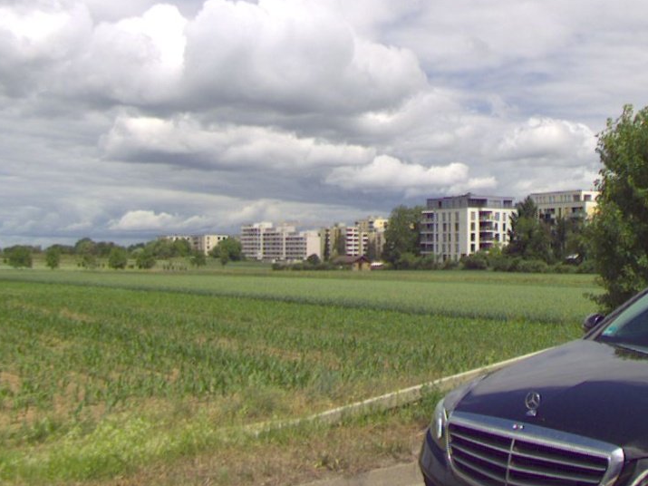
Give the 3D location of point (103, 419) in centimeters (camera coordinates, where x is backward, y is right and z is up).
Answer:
(-1328, -318, -247)

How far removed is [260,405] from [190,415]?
1.19 meters

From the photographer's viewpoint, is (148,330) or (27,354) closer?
(27,354)

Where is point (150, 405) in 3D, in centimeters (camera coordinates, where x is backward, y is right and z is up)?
(-1483, -280, -255)

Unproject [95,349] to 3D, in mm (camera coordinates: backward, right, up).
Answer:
(-23426, -5822, -2626)

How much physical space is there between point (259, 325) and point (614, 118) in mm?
22741

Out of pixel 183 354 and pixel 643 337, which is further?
pixel 183 354

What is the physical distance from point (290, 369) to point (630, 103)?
407 inches

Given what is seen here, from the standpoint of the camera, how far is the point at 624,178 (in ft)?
34.8

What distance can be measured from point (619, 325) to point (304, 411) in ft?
31.4

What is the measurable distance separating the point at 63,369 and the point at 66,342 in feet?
21.7

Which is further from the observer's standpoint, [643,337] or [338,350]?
[338,350]

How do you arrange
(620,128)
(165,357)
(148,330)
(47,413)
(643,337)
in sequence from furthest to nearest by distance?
1. (148,330)
2. (165,357)
3. (47,413)
4. (620,128)
5. (643,337)

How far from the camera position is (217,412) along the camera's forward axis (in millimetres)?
13920

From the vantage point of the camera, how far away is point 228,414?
45.7 ft

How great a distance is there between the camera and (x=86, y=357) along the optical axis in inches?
849

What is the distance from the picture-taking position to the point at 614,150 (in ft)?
37.8

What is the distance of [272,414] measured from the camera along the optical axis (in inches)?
561

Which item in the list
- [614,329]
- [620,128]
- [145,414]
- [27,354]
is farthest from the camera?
[27,354]

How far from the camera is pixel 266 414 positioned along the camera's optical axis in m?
14.2

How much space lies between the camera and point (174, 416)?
44.1 ft

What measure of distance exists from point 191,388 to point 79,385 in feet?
11.8

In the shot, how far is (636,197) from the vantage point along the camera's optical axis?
34.0 ft
